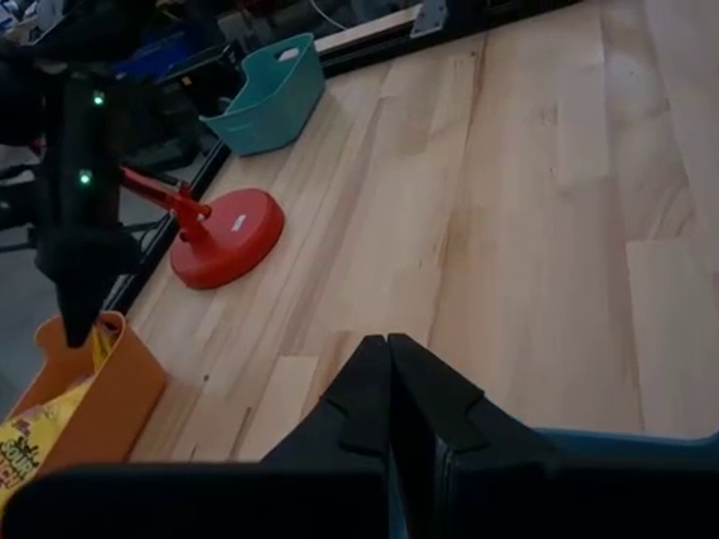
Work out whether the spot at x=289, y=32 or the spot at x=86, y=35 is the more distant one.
the spot at x=289, y=32
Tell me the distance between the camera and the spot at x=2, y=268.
3074 mm
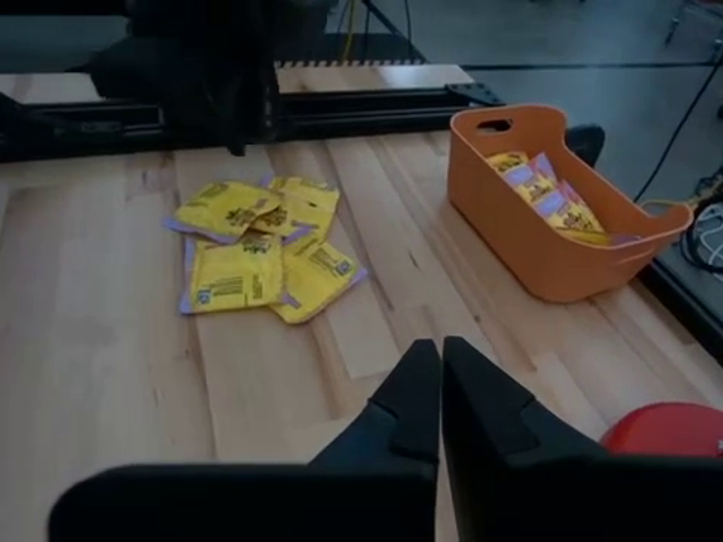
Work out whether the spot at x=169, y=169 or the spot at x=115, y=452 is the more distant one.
the spot at x=169, y=169
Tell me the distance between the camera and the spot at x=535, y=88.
2830 mm
